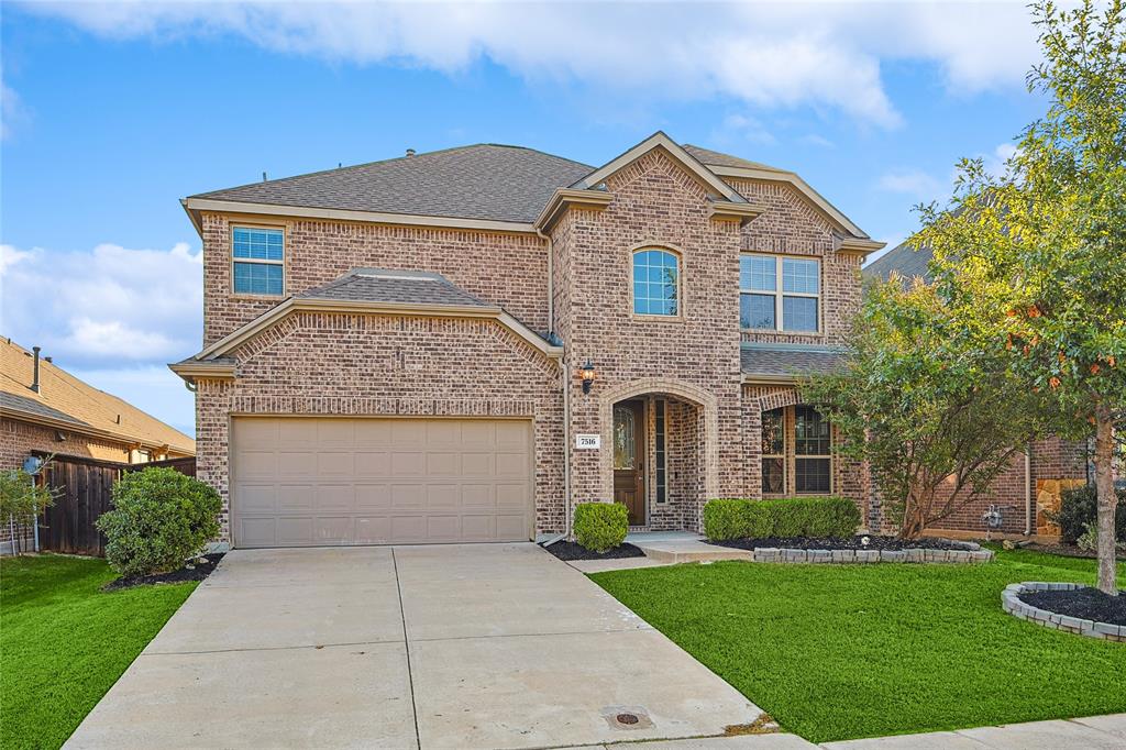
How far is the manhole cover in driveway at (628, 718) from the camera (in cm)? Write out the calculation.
Edge pixels: (604, 718), (651, 718)
True span ≈ 32.1 cm
Span in the image = 651 - 604 = 47 px
Focal length ≈ 790 px
Depth = focal length × true span / span in the image = 790 × 32.1 / 47 = 539.6 cm
